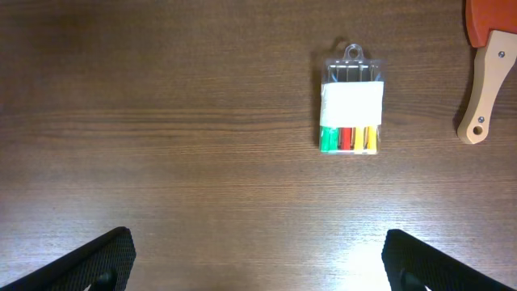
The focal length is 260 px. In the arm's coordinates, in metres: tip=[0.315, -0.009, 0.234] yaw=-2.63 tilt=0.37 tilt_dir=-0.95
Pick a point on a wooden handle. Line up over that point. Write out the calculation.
Wooden handle: at (496, 56)
Spot straight below the gripper: (264, 160)
Error right in the image ~ 0.265 m
Error up in the image ~ 0.127 m
Image right, in the arm's axes = (cos(yaw), sin(yaw)) = (cos(-2.63), sin(-2.63)) = (-0.872, -0.490)
Image up, in the arm's axes = (-sin(yaw), cos(yaw)) = (0.490, -0.872)
Move = error right * image right + error up * image up = 0.265 * (-0.872, -0.490) + 0.127 * (0.490, -0.872) = (-0.169, -0.241) m
Target = tip + move = (0.315, -0.009) + (-0.169, -0.241) = (0.146, -0.250) m
Length of the move = sqrt((-0.169)**2 + (-0.241)**2) = 0.294 m
Lined up already (within 0.02 m)? 0.294 >= 0.02, so no
